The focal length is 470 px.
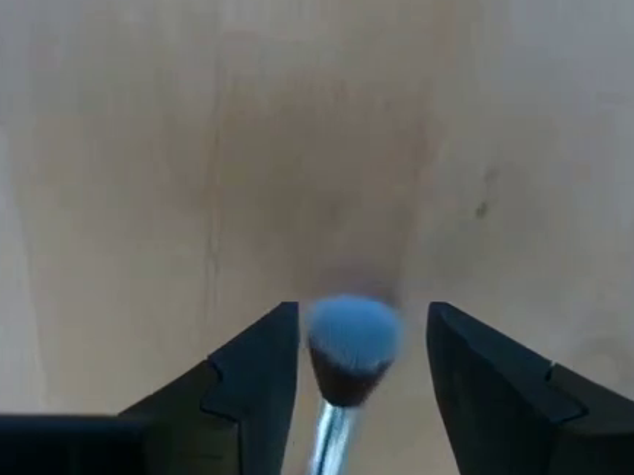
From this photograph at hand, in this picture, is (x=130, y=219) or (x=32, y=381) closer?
(x=130, y=219)

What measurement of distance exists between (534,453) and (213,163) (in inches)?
3.36

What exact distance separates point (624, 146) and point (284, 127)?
0.074 m

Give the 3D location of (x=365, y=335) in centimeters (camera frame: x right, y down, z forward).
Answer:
(1.3, 2.6, 12.4)

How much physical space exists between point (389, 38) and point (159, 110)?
2.06 inches

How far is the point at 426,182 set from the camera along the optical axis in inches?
4.26

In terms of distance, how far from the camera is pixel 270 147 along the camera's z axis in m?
0.108

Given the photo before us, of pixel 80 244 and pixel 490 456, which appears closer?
pixel 490 456

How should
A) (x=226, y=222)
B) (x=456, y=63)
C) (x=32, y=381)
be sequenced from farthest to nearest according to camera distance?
(x=32, y=381) > (x=226, y=222) > (x=456, y=63)

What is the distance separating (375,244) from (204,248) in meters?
0.043

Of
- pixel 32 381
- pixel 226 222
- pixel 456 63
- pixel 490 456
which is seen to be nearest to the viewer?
pixel 490 456

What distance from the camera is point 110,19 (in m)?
0.098

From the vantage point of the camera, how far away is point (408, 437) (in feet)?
0.477

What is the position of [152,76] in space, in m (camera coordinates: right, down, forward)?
(-0.036, -0.035, 0.102)

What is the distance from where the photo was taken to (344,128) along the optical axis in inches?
4.10

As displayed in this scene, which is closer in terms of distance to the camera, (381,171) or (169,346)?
(381,171)

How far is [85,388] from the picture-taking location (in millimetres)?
147

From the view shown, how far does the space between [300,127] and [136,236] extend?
0.169ft

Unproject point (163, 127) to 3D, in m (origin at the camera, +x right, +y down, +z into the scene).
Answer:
(-0.035, -0.025, 0.108)

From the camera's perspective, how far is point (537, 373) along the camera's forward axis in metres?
0.070

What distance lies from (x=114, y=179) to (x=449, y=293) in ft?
0.289

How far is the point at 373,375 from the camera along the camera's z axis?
0.127m

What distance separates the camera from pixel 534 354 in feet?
0.254
